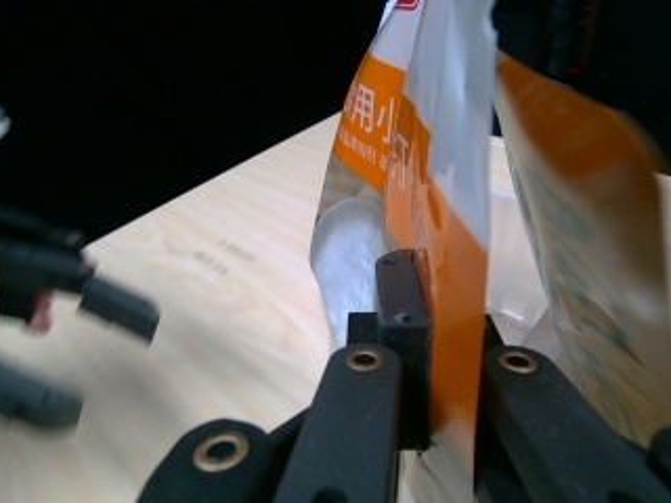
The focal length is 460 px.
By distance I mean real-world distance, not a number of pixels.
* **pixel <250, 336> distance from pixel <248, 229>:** 14.0 centimeters
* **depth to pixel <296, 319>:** 34.2 centimeters
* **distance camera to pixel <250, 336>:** 33.6 centimeters
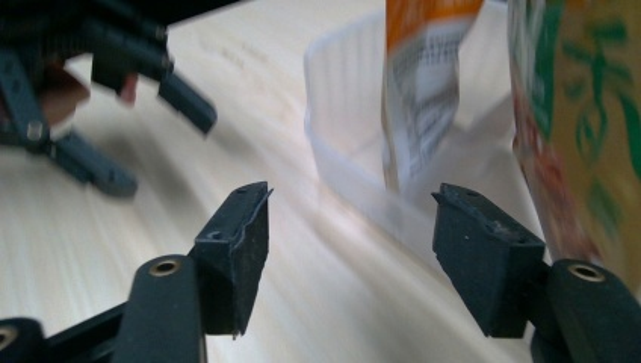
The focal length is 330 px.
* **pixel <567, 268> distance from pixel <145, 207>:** 24.4 centimeters
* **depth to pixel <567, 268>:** 6.4 centimeters
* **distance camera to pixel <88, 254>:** 21.2 centimeters
